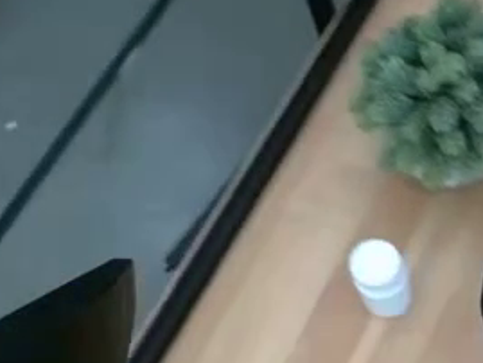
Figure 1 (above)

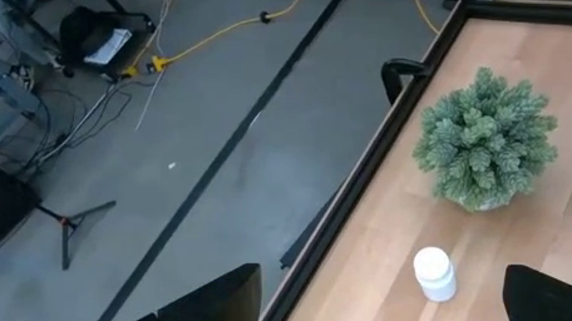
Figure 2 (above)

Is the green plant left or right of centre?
right
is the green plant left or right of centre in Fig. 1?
right
